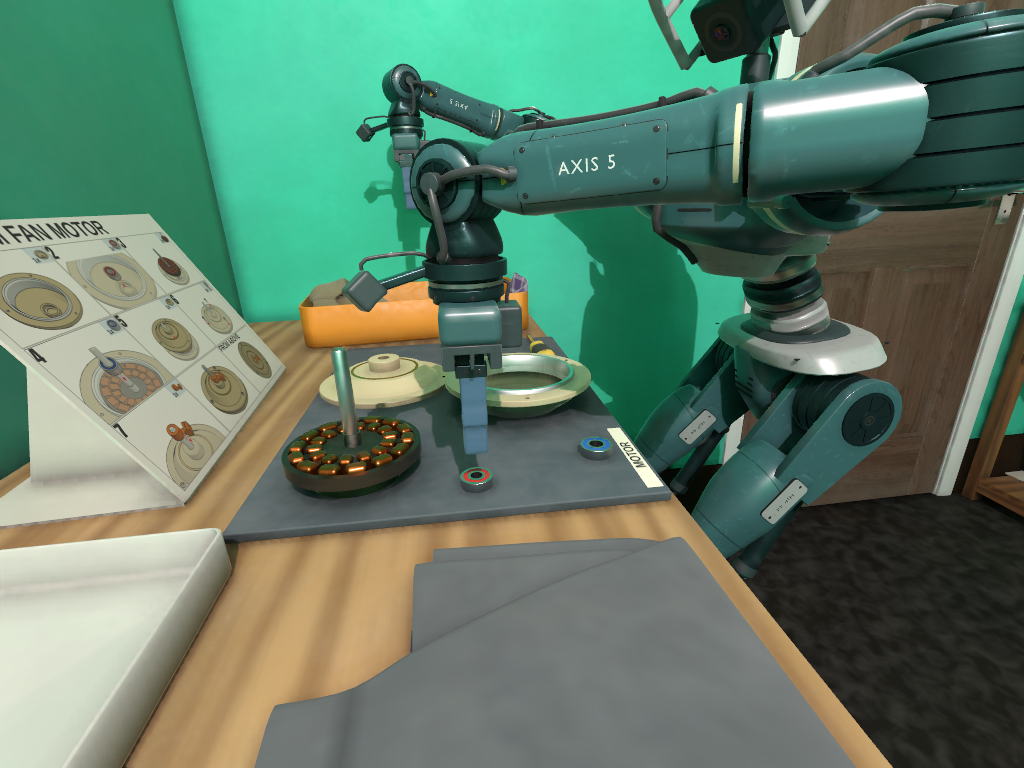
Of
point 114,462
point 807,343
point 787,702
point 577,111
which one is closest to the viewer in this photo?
point 787,702

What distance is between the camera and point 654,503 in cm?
45.8

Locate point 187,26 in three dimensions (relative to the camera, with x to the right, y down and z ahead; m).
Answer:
(-0.675, -0.743, 1.023)

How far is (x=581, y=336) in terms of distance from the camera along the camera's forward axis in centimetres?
137.7

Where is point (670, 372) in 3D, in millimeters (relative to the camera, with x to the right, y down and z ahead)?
(469, -34, 1454)

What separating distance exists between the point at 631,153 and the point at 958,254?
5.637ft

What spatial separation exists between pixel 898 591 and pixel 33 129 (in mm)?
2033

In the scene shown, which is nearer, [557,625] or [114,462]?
[557,625]

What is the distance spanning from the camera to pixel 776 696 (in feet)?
0.809

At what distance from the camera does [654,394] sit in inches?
57.95

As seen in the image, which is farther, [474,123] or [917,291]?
[917,291]

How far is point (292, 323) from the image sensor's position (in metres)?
1.210

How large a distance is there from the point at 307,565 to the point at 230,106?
111.8 centimetres

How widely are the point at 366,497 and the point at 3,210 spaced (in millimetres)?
569

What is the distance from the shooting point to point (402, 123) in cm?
92.1

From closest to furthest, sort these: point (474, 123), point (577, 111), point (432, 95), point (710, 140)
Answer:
point (710, 140) < point (432, 95) < point (474, 123) < point (577, 111)

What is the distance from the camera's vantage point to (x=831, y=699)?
27.7 cm

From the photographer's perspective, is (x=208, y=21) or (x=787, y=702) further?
(x=208, y=21)

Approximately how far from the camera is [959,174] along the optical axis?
243mm

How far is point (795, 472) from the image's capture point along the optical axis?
0.734 meters

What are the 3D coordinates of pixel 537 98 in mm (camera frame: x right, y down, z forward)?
(60, -672, 1158)

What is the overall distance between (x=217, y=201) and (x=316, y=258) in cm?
24.2

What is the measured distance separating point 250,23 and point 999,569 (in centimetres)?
237.6
